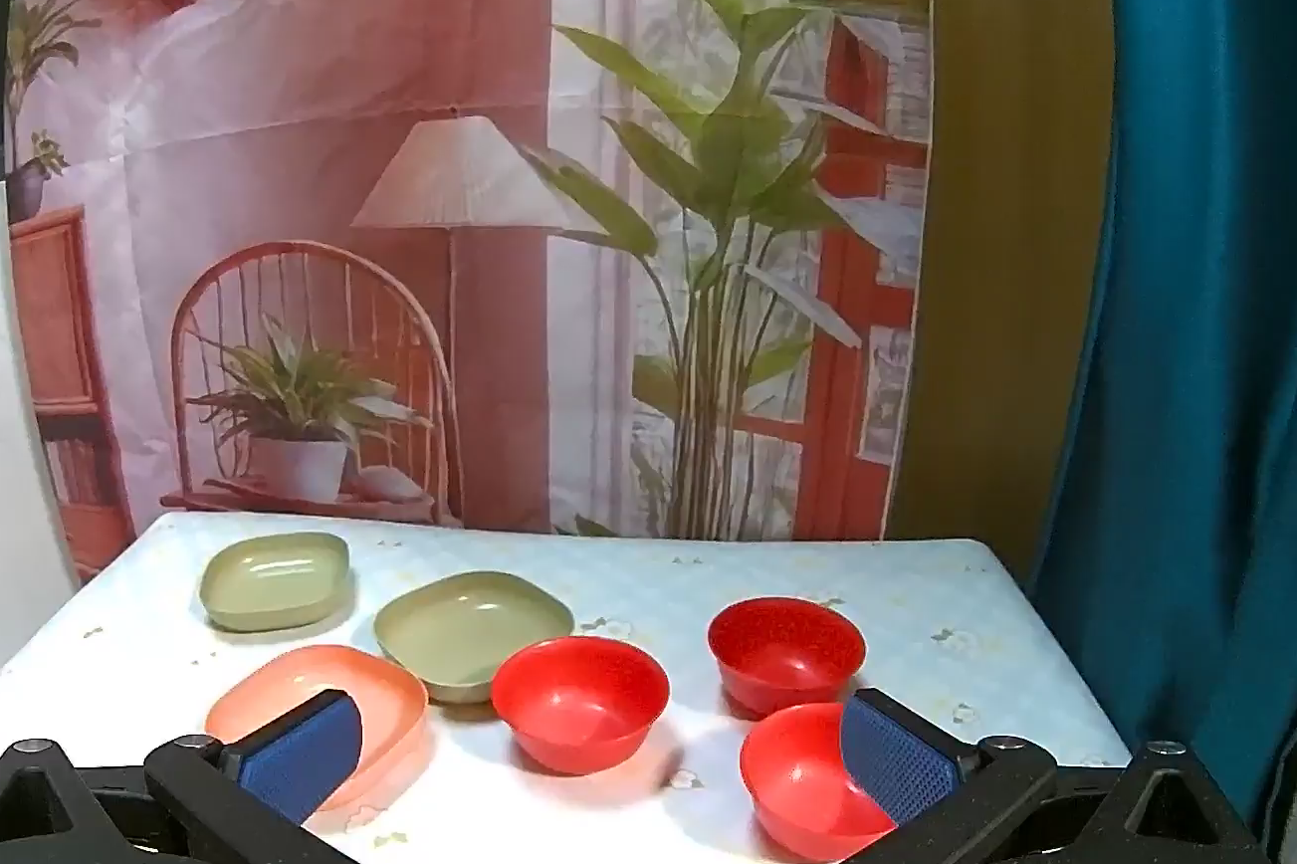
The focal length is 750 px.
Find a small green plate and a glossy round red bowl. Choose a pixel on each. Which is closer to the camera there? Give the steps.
Small green plate: at (274, 580), depth ≈ 69.1 cm
Glossy round red bowl: at (782, 652), depth ≈ 56.6 cm
Compare the depths: 56.6 < 69.1
Answer: glossy round red bowl
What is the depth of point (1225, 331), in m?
0.390
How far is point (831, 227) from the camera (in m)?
0.697
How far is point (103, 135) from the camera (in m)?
0.739
